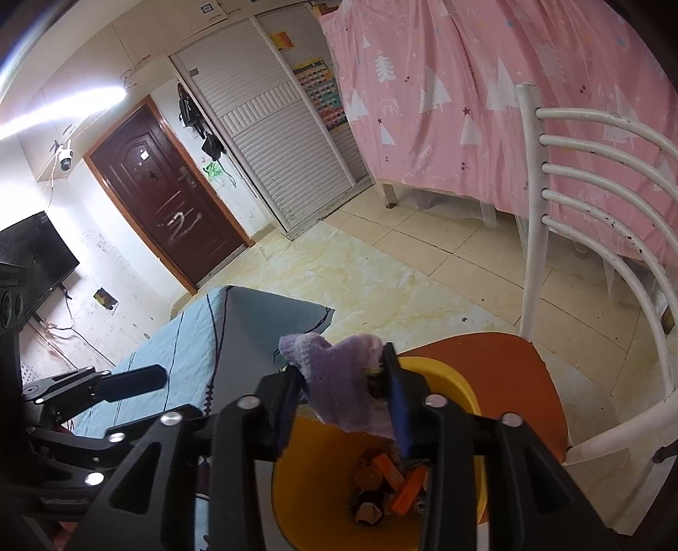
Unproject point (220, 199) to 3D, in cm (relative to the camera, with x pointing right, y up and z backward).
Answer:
(-119.2, 88.7, -226.4)

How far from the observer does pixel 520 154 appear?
72.1 cm

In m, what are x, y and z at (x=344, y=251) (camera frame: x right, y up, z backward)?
(0.025, 0.252, -1.707)

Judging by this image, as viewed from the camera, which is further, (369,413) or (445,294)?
(445,294)

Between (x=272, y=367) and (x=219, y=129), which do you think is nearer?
(x=272, y=367)

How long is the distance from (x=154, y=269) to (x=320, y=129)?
2.119 meters

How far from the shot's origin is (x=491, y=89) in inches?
25.71

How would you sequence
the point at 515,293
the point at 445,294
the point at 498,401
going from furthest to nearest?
the point at 445,294
the point at 515,293
the point at 498,401

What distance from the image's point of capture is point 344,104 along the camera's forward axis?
1380mm

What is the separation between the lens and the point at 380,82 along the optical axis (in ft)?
3.482

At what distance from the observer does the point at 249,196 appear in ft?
7.882

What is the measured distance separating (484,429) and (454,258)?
126.9cm

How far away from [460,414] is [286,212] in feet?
7.147

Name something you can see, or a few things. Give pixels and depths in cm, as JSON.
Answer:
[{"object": "orange chair seat", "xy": [500, 365], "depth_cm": 39.2}, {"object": "bin", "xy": [449, 382], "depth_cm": 22.4}]

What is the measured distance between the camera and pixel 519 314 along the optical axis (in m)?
0.842

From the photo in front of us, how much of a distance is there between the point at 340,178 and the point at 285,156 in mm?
540

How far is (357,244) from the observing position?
5.542 feet

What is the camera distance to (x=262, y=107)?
1.586 metres
